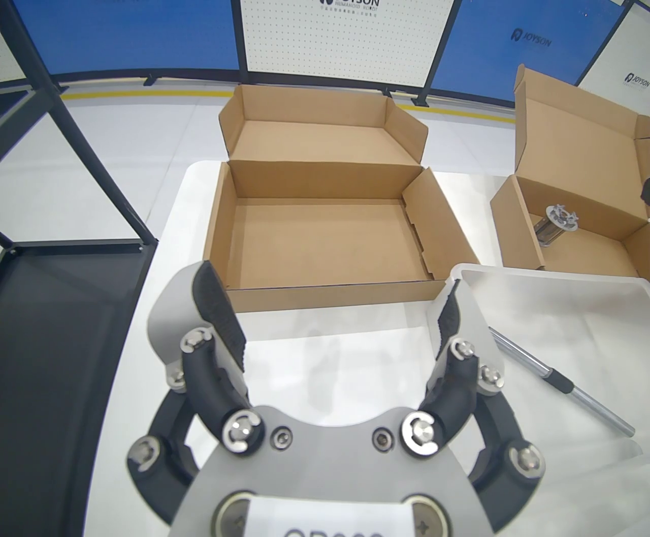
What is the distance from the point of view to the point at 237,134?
0.421m

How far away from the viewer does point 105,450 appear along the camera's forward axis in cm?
21.8

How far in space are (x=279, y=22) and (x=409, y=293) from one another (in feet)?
6.595

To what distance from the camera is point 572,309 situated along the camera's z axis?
1.089 feet

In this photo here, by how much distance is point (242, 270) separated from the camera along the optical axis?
33.4 cm

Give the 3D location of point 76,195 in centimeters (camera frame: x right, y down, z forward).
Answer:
(-121.3, -37.5, 114.4)

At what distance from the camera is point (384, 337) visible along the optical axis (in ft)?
0.999

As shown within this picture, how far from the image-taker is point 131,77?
1.597 m

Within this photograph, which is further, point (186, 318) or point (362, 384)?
point (362, 384)

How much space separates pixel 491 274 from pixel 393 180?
0.224 m

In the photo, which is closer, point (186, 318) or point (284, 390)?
point (186, 318)

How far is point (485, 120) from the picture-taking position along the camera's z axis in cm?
197.5

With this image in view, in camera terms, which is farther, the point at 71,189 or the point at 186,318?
the point at 71,189

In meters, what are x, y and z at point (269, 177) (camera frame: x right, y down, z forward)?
(-0.076, -0.147, 0.383)

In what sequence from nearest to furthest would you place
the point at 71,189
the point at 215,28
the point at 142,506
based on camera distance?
the point at 142,506 → the point at 71,189 → the point at 215,28

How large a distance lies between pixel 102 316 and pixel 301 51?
2001 millimetres

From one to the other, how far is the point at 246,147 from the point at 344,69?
1.863 meters

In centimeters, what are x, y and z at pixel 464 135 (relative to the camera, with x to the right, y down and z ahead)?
(113.5, -104.2, 181.4)

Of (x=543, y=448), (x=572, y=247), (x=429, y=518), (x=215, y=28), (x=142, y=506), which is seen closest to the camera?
(x=429, y=518)

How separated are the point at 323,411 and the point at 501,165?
2078mm

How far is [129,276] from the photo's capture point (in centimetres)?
50.1

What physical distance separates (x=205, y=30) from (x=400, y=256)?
200.6cm

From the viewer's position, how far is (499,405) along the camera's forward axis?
0.076 metres
